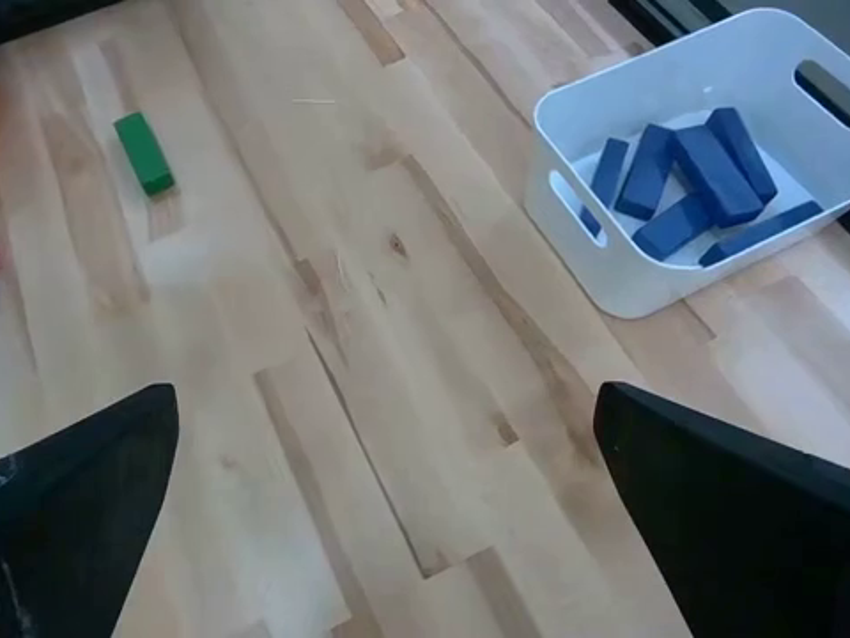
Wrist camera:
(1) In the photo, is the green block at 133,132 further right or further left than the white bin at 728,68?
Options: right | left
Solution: left
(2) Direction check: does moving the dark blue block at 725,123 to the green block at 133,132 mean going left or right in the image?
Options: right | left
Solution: left
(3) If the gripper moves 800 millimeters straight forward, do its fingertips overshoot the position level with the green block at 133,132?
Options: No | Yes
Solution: Yes
